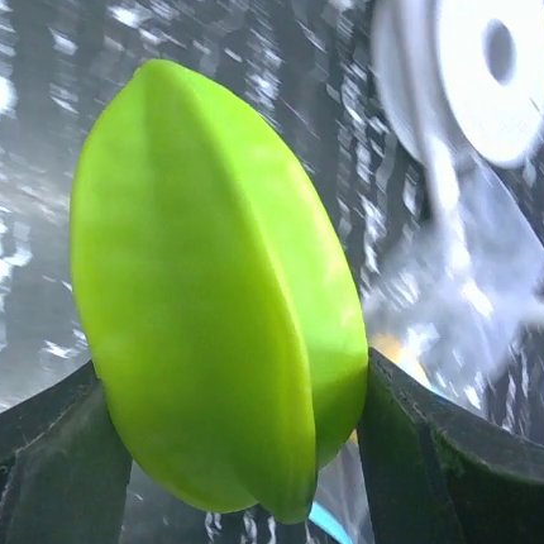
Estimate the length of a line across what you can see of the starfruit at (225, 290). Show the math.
Real size: about 5.3 cm
Endpoints: (86, 334), (342, 254)
Size in the image = sqrt((342 - 86)^2 + (334 - 254)^2) = 268 px
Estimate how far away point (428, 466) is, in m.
0.078
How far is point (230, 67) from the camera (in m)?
0.391
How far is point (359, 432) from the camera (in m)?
0.123
